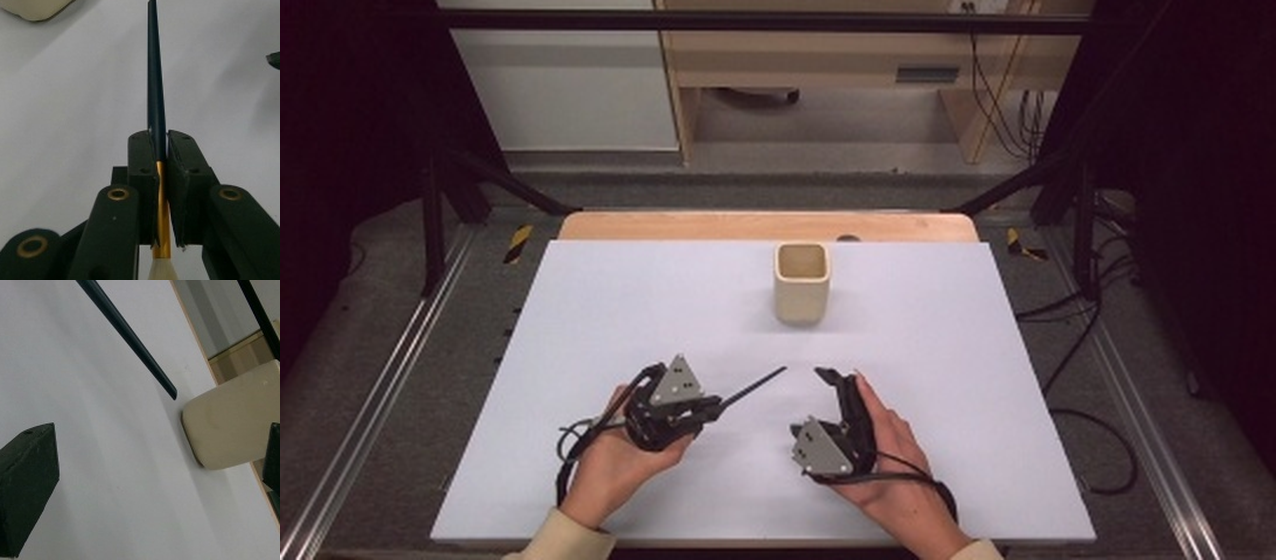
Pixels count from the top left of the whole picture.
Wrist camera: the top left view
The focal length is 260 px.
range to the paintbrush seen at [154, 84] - 104 millimetres
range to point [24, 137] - 186 millimetres
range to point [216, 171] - 170 millimetres
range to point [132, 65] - 216 millimetres
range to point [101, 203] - 67 millimetres
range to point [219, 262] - 67 millimetres
